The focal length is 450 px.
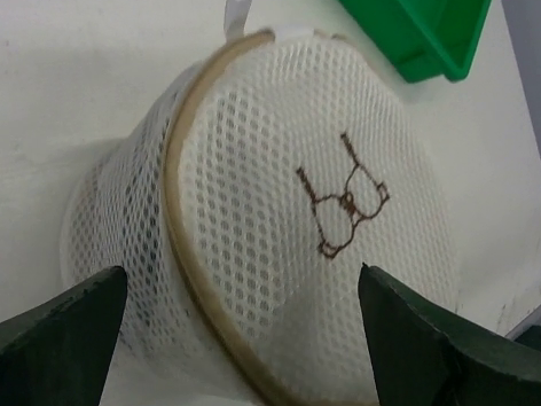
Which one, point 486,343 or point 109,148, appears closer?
point 486,343

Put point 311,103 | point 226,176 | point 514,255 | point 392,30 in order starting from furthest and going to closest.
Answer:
point 514,255 > point 392,30 > point 311,103 > point 226,176

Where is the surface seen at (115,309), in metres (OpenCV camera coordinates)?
(-0.046, 0.032, 0.133)

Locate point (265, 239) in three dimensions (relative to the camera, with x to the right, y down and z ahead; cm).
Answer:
(-0.2, 1.3, 15.7)

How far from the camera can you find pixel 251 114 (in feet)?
0.53

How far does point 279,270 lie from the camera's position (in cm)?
15.8

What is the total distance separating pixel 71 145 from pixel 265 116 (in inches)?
6.57

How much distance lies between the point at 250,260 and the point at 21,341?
0.08 m

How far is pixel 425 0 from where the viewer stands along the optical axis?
532 mm

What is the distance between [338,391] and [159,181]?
0.10m

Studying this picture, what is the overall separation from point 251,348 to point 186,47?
0.26 metres

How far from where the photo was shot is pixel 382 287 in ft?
0.40

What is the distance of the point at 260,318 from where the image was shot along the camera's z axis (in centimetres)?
15.0

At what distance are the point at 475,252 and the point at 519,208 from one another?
0.14 metres

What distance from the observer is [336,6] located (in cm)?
43.9

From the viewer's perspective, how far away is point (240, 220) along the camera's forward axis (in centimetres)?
15.4

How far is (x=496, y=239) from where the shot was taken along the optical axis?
560mm

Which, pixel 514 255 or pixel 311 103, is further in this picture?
pixel 514 255

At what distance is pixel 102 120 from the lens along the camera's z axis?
291 mm

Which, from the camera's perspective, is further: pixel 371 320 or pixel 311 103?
pixel 311 103

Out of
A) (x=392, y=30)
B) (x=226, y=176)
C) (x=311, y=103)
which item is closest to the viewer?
(x=226, y=176)

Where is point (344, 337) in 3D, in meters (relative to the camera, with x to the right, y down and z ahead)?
(0.028, 0.050, 0.167)

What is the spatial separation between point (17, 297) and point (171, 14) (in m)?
0.22
